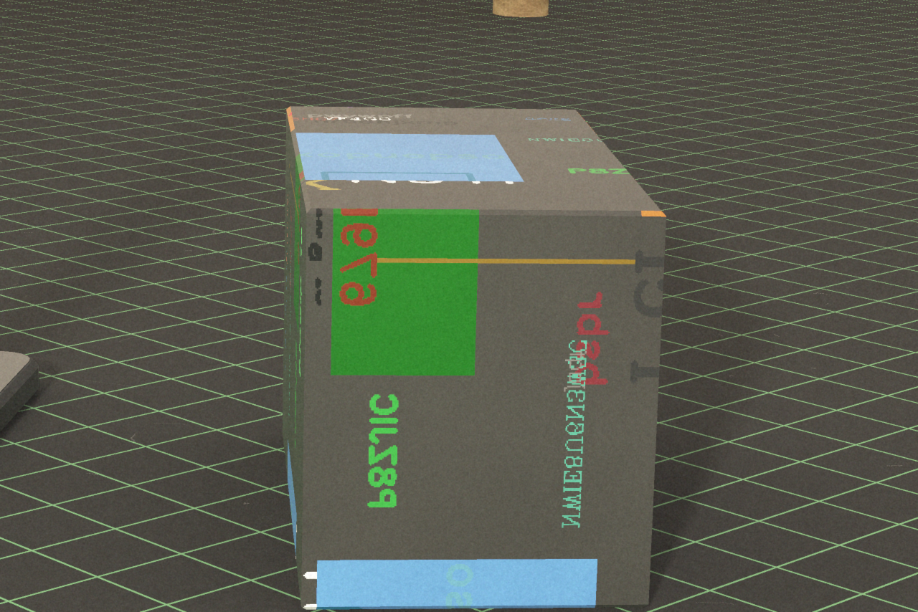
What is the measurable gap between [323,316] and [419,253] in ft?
0.066

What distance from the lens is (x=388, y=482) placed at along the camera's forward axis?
0.475 m

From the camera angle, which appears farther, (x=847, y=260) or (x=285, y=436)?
(x=847, y=260)

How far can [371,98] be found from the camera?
105.8cm

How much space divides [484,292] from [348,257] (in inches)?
0.98

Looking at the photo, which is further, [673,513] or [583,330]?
[673,513]

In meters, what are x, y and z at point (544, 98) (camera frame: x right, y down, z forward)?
(0.035, -0.084, 1.070)

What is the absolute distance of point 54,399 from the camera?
0.612 m

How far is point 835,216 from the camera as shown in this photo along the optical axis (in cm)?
84.9

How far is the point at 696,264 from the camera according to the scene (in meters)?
0.774

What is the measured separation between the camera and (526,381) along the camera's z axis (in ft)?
1.551

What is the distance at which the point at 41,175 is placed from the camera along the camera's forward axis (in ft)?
2.885

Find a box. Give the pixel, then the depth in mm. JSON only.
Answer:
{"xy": [468, 360], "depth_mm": 471}

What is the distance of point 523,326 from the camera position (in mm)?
470

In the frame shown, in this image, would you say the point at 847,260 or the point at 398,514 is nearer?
the point at 398,514

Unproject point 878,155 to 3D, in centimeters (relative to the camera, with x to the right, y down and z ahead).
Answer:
(15.2, -5.4, 96.0)

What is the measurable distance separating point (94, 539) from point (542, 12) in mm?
844
